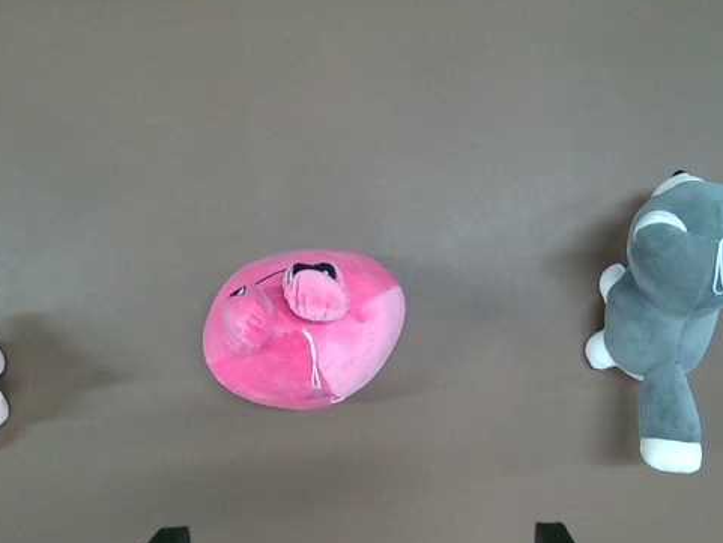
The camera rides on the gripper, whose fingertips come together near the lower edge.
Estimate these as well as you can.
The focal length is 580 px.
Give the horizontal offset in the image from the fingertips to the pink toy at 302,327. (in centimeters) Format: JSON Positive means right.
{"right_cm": -6.6}
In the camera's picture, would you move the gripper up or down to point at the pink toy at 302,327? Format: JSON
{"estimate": "up"}
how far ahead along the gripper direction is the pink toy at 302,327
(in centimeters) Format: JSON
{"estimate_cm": 30.7}
